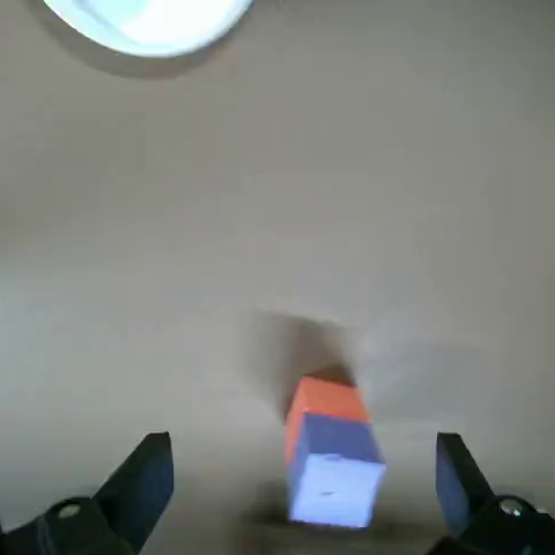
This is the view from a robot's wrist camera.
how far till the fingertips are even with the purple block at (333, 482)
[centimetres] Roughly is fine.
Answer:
around 17 cm
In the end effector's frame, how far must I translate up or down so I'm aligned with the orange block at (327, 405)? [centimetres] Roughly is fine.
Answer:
9 cm down
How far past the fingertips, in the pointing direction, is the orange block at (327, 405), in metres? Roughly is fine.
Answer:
around 0.24 m
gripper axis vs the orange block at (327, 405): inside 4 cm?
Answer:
no
